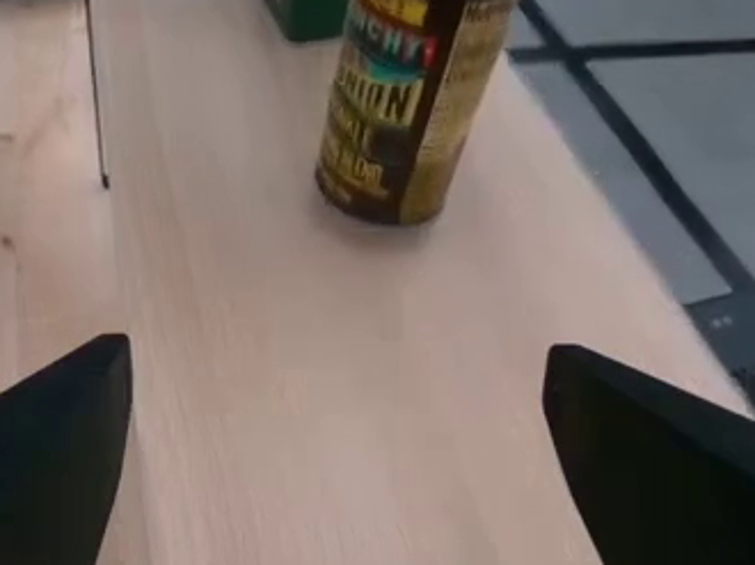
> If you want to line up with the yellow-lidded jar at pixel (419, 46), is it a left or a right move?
Right
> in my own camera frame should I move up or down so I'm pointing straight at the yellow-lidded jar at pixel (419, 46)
Up
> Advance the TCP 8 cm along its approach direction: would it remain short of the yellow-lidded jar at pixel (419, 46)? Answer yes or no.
Yes
